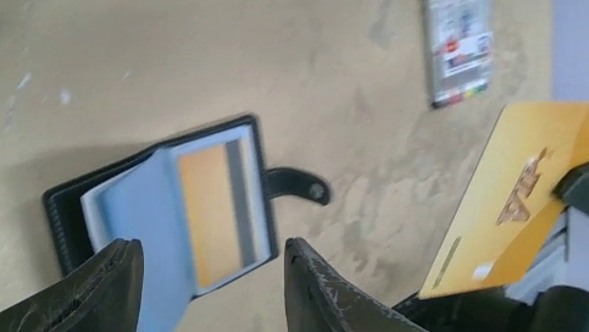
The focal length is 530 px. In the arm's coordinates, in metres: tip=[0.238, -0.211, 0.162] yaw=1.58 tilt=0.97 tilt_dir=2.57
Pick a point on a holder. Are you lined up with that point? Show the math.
Holder: pixel (172, 211)
Where the gripper would land if lowered straight down: (34, 194)
Gap right in the image ~ 0.075 m
Gap up in the image ~ -0.016 m
Image right, in the arm's axes = (cos(yaw), sin(yaw)) = (cos(1.58), sin(1.58)) = (-0.009, 1.000)
Image up, in the arm's axes = (-sin(yaw), cos(yaw)) = (-1.000, -0.009)
Move = gap right * image right + gap up * image up = 0.075 * (-0.009, 1.000) + (-0.016) * (-1.000, -0.009) = (0.015, 0.075) m
New position = tip + move = (0.238, -0.211) + (0.015, 0.075) = (0.253, -0.136) m
Distance to move = sqrt(0.015**2 + 0.075**2) = 0.076 m
Lined up (within 0.02 m)? 0.076 >= 0.02, so no
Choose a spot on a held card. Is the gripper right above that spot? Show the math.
Held card: pixel (520, 199)
Where the gripper would land if lowered straight down: (34, 194)
Gap right in the image ~ 0.110 m
Gap up in the image ~ 0.008 m
Image right, in the arm's axes = (cos(yaw), sin(yaw)) = (cos(1.58), sin(1.58)) = (-0.009, 1.000)
Image up, in the arm's axes = (-sin(yaw), cos(yaw)) = (-1.000, -0.009)
Move = gap right * image right + gap up * image up = 0.110 * (-0.009, 1.000) + 0.008 * (-1.000, -0.009) = (-0.009, 0.110) m
New position = tip + move = (0.238, -0.211) + (-0.009, 0.110) = (0.229, -0.101) m
Distance to move = sqrt((-0.009)**2 + 0.110**2) = 0.110 m
Lined up (within 0.02 m)? 0.110 >= 0.02, so no
